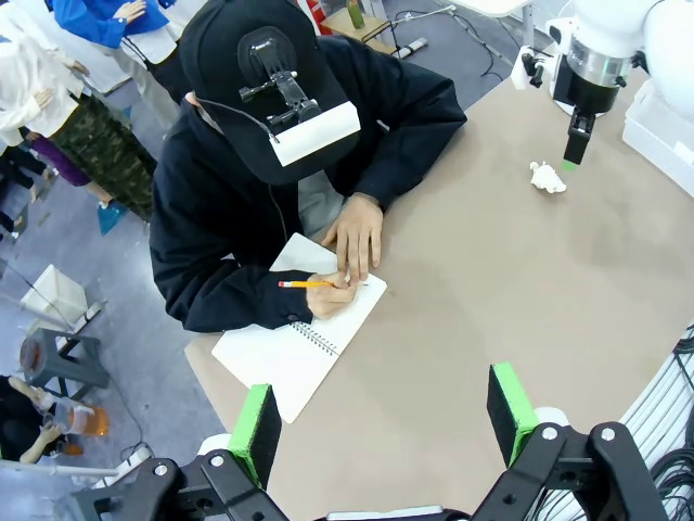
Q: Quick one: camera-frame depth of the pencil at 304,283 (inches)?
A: approximately 24.5 in
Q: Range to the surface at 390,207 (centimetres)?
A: approximately 70.4 cm
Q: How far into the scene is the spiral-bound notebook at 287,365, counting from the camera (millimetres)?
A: approximately 643 mm
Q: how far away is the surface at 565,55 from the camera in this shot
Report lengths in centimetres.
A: approximately 39.5 cm
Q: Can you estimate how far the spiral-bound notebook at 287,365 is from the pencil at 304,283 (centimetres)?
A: approximately 14.4 cm
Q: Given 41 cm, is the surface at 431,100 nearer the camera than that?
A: nope
